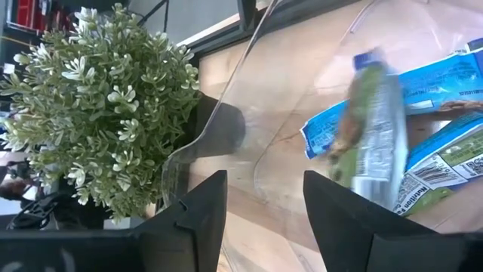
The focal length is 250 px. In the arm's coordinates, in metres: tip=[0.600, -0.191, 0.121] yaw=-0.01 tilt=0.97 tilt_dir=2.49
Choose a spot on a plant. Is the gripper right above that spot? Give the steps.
Plant: pixel (113, 98)
Going straight down, the gripper lands at: (359, 179)
Offset right in the image ≈ -0.108 m
Offset up in the image ≈ 0.055 m
Image right, in the arm's axes = (cos(yaw), sin(yaw)) = (cos(-0.01), sin(-0.01)) = (1.000, -0.010)
Image up, in the arm's axes = (-sin(yaw), cos(yaw)) = (0.010, 1.000)
Move = offset right × image right + offset up × image up = -0.108 × (1.000, -0.010) + 0.055 × (0.010, 1.000) = (-0.107, 0.056) m
Target = tip + move = (0.600, -0.191) + (-0.107, 0.056) = (0.493, -0.135) m
Length of the move = √((-0.107)² + 0.056²) = 0.121 m
Lined up (within 0.02 m)? 0.121 ≥ 0.02, so no
